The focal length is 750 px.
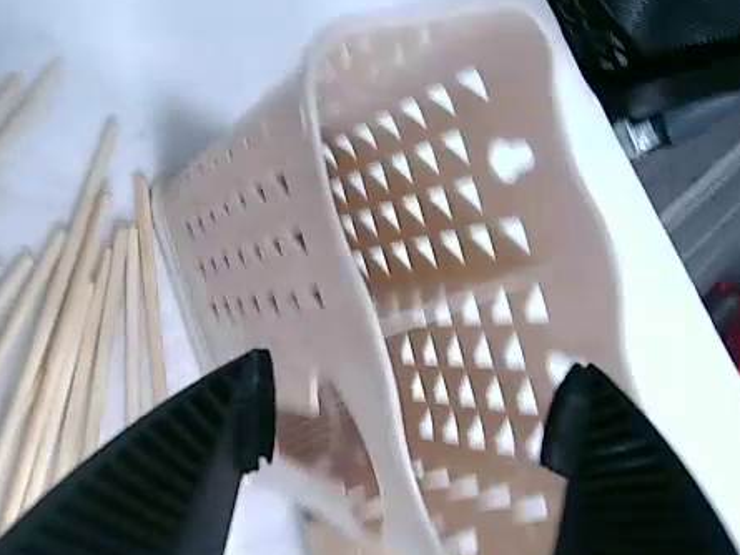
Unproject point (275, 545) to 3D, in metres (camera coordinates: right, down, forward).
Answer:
(-0.040, 0.112, 0.311)

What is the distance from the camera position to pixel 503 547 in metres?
0.201

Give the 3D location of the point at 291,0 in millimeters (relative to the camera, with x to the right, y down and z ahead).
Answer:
(-35, -125, 338)

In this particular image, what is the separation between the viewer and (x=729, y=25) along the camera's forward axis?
0.431 meters

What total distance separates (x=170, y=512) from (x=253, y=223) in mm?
130

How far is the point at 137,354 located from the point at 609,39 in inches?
15.06

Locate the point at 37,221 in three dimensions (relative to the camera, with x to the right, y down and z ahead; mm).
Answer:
(-125, -21, 278)

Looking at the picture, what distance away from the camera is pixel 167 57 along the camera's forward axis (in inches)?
12.16

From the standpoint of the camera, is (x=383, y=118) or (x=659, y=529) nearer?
(x=659, y=529)

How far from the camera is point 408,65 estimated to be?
218 mm

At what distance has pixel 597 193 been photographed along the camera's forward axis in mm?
407

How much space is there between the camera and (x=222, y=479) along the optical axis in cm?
10.9

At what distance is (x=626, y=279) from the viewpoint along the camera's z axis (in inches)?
16.20

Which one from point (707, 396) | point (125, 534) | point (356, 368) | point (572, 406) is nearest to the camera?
point (125, 534)

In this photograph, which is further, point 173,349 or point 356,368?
point 173,349

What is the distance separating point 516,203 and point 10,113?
19.0cm

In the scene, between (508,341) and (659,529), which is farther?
(508,341)

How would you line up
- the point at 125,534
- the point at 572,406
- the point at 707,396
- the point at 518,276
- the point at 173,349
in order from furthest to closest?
1. the point at 707,396
2. the point at 173,349
3. the point at 518,276
4. the point at 572,406
5. the point at 125,534

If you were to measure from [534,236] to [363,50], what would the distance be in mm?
75

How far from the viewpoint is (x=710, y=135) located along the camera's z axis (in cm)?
141.1

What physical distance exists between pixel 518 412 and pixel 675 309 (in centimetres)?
22.1

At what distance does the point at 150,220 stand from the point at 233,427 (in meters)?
0.198

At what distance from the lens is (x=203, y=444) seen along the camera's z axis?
0.108 meters
